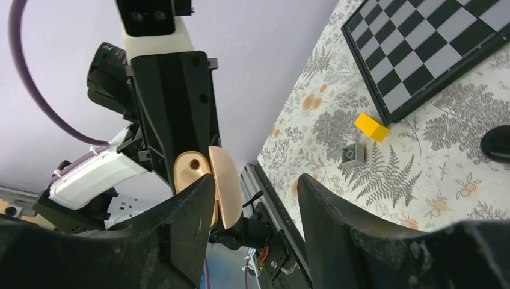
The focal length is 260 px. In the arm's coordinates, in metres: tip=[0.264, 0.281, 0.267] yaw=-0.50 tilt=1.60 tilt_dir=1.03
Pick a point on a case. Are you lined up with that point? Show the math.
Case: at (192, 169)
Where the gripper would land if lowered vertically: (495, 261)
Gap right in the image ≈ -0.031 m
Gap up in the image ≈ 0.016 m
Image right, in the arm's axes = (cos(yaw), sin(yaw)) = (cos(-0.50), sin(-0.50)) = (0.878, -0.479)
Image up, in the arm's axes = (-sin(yaw), cos(yaw)) = (0.479, 0.878)
Move = gap right · image right + gap up · image up = -0.031 · (0.878, -0.479) + 0.016 · (0.479, 0.878) = (-0.020, 0.029) m
Target = tip + move = (0.264, 0.281) + (-0.020, 0.029) = (0.244, 0.310) m
Length of the move = √((-0.020)² + 0.029²) = 0.035 m
Lined up (within 0.02 m)? 0.035 ≥ 0.02, so no
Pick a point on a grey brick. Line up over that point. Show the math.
Grey brick: at (354, 154)
Where the gripper would land if lowered vertically: (495, 261)
Gap right in the image ≈ -0.092 m
Gap up in the image ≈ 0.194 m
Image right, in the arm's axes = (cos(yaw), sin(yaw)) = (cos(-0.50), sin(-0.50)) = (0.878, -0.479)
Image up, in the arm's axes = (-sin(yaw), cos(yaw)) = (0.479, 0.878)
Move = gap right · image right + gap up · image up = -0.092 · (0.878, -0.479) + 0.194 · (0.479, 0.878) = (0.012, 0.214) m
Target = tip + move = (0.264, 0.281) + (0.012, 0.214) = (0.276, 0.495) m
Length of the move = √(0.012² + 0.214²) = 0.214 m
Lined up already (within 0.02 m)? 0.214 ≥ 0.02, so no
